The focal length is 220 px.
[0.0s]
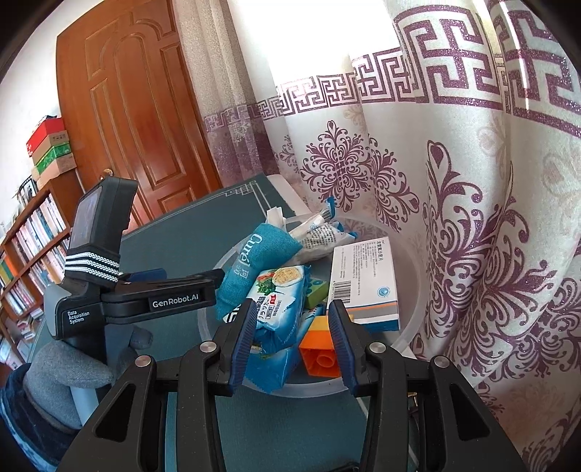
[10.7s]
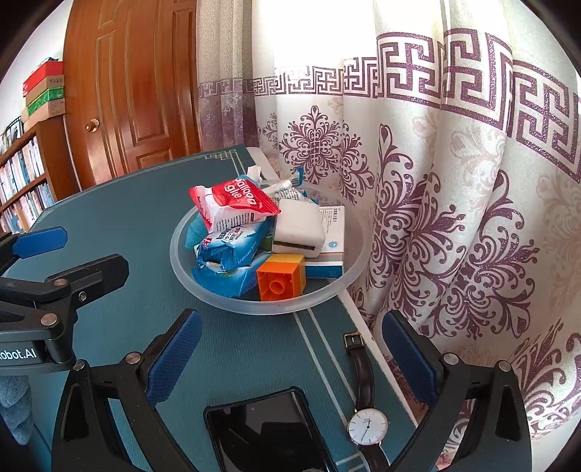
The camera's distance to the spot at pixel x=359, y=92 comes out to 19 cm.
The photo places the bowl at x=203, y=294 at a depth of 17 cm.
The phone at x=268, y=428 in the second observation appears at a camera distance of 12 cm.
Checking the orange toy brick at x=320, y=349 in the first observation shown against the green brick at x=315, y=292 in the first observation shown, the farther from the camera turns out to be the green brick.
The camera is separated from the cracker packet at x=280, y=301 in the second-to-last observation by 15 cm.
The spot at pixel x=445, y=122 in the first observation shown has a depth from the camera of 7 cm.
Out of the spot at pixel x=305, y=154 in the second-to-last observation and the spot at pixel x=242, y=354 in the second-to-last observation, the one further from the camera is the spot at pixel x=305, y=154 in the second-to-last observation.
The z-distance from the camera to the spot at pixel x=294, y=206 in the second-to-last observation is 40 cm.
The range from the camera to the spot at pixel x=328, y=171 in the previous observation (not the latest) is 31 cm.
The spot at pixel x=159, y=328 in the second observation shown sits 18 cm from the camera.
